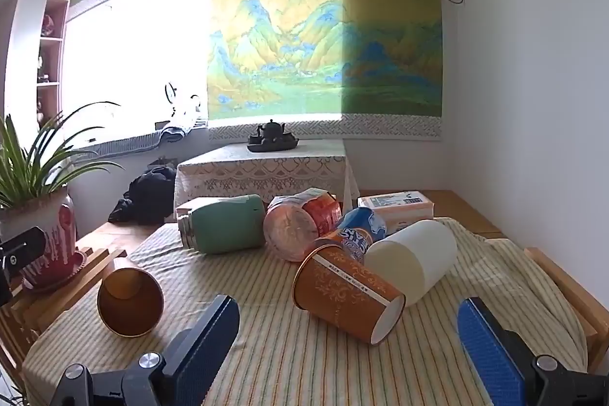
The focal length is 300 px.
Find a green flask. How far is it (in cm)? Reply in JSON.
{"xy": [227, 224], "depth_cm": 39.1}
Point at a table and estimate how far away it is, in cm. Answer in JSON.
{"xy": [297, 404], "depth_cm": 18.9}
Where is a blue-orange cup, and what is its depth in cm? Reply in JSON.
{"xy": [358, 234], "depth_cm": 34.8}
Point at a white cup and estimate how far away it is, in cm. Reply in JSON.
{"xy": [414, 261], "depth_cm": 27.7}
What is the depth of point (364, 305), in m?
0.236
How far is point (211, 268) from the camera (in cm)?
37.3
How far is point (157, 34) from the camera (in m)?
1.835
